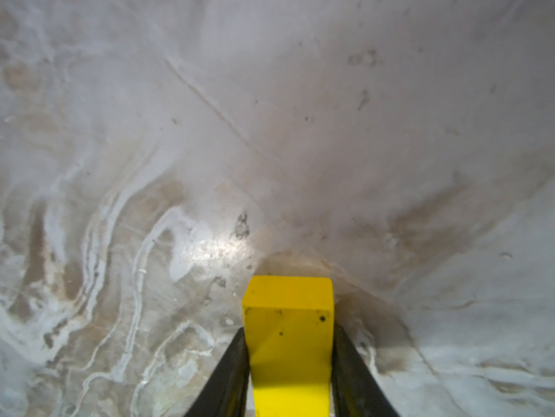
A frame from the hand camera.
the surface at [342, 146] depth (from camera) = 68 millimetres
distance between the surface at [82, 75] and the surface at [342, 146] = 80 millimetres
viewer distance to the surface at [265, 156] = 73 millimetres
